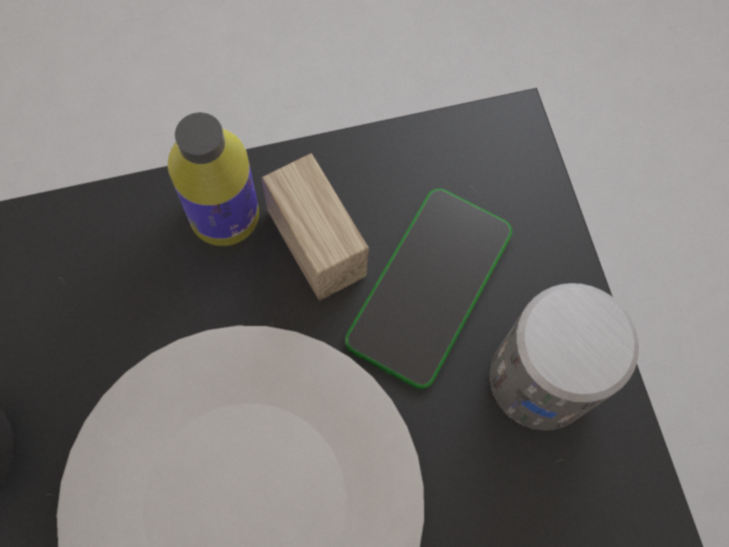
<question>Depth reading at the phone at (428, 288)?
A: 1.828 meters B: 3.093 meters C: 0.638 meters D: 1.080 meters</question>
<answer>C</answer>
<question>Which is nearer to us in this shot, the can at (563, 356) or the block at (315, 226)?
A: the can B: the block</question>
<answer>A</answer>
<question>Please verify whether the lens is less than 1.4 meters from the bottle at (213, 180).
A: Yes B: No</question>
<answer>A</answer>
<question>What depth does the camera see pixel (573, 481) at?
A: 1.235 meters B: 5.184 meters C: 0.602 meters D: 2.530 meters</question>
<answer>C</answer>
